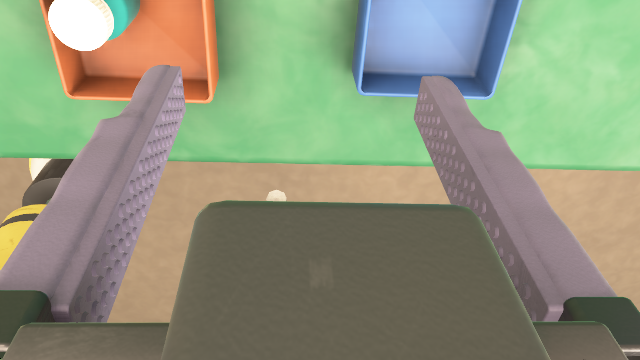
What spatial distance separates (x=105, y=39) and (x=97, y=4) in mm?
19

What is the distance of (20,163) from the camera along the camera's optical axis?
4.263 ft

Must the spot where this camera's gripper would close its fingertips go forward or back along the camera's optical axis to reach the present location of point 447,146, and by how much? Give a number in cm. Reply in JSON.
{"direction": "back", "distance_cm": 3.0}

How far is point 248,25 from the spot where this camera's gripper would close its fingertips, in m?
0.198

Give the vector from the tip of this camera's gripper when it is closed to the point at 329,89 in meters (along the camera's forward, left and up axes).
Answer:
(0.208, -0.013, 0.041)

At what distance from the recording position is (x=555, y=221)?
4.03 inches

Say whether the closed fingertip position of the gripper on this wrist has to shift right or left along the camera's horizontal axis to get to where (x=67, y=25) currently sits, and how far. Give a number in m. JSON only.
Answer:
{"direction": "left", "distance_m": 0.137}

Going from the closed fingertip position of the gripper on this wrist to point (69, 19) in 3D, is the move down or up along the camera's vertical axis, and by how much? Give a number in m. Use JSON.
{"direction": "up", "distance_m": 0.060}

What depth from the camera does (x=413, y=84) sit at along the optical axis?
351 mm

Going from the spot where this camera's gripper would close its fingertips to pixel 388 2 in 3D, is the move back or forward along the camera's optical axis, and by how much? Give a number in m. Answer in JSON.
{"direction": "forward", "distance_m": 0.167}

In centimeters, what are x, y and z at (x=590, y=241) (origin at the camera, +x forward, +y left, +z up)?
(160.0, -91.1, -20.7)

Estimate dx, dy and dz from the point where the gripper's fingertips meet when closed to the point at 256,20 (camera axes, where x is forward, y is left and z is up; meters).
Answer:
(0.173, 0.039, 0.083)

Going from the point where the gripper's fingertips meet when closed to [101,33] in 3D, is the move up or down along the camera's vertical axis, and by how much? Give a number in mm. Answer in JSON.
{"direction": "up", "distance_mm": 54}

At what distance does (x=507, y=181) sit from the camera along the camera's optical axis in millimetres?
113

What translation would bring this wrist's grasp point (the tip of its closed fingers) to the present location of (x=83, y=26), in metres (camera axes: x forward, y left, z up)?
(0.105, 0.129, 0.057)

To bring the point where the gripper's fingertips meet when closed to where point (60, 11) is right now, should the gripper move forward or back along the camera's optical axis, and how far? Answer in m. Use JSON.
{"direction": "forward", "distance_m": 0.099}

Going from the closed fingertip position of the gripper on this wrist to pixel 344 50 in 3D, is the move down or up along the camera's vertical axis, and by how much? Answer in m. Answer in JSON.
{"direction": "up", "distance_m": 0.067}

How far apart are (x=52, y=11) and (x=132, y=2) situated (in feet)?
0.172

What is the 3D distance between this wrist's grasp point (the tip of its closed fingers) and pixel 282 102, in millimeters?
216

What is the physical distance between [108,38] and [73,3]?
0.037m
